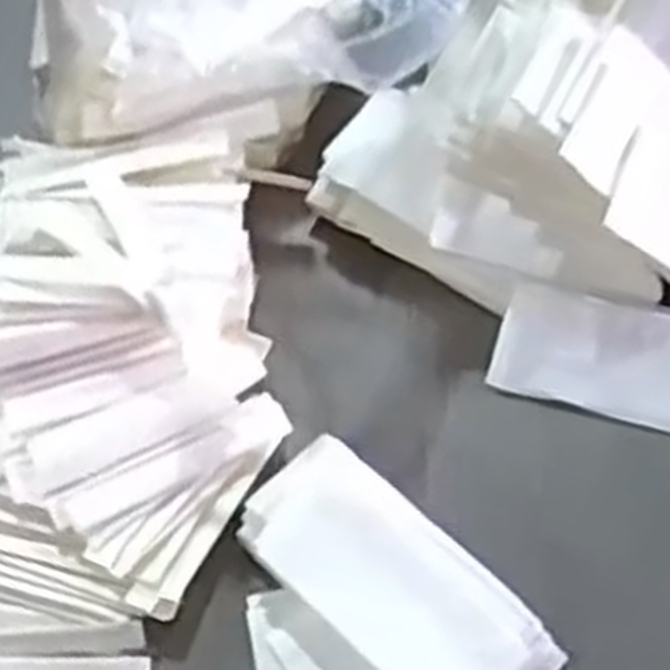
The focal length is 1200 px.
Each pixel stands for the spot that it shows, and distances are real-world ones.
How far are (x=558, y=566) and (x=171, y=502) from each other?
0.154 meters

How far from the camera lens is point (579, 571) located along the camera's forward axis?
471mm

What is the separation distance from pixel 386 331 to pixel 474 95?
0.098 meters

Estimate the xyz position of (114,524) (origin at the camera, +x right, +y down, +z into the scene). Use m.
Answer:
(-0.085, 0.073, 0.455)

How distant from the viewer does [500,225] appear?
1.596 ft

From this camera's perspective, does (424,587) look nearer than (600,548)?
Yes

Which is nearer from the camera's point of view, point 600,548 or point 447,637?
point 447,637

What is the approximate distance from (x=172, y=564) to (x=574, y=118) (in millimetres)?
224

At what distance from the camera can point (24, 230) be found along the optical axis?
467 mm

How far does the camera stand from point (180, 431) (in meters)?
0.469

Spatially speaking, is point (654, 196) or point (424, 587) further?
point (654, 196)

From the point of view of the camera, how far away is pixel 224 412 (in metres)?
0.475

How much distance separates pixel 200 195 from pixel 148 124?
0.131ft

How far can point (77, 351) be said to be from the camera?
0.460 m

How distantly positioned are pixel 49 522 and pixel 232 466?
0.247 feet

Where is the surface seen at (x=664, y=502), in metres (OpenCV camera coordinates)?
(0.130, 0.067, 0.484)

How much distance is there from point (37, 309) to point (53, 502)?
74 mm

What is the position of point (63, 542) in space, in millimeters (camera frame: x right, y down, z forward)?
(-106, 80, 455)

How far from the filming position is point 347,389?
49.6 cm

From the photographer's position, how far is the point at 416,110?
51.2 cm

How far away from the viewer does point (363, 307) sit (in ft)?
1.697
